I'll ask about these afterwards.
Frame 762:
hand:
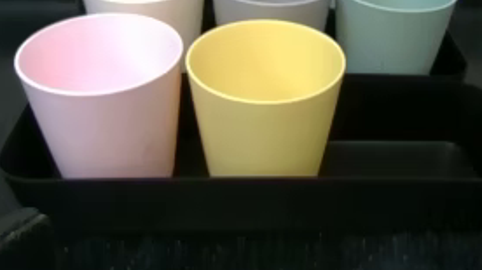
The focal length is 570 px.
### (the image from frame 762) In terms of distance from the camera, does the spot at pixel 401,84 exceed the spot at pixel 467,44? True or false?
false

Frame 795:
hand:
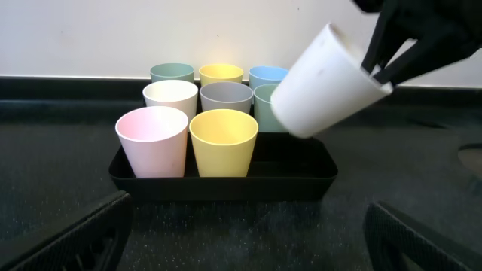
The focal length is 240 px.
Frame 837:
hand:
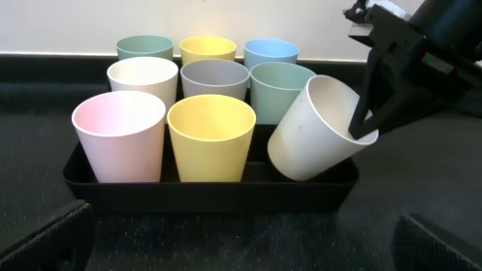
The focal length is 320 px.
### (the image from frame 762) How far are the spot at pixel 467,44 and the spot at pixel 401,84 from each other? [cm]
17

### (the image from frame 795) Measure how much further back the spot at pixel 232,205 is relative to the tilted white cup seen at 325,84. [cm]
11

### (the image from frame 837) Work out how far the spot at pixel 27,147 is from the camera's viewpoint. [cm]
35

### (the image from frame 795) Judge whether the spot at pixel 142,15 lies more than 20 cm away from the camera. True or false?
true

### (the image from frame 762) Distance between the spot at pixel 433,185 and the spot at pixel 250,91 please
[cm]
11

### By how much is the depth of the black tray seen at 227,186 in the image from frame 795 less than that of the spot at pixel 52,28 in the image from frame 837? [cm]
16

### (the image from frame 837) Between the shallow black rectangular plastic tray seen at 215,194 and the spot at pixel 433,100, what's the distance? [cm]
18

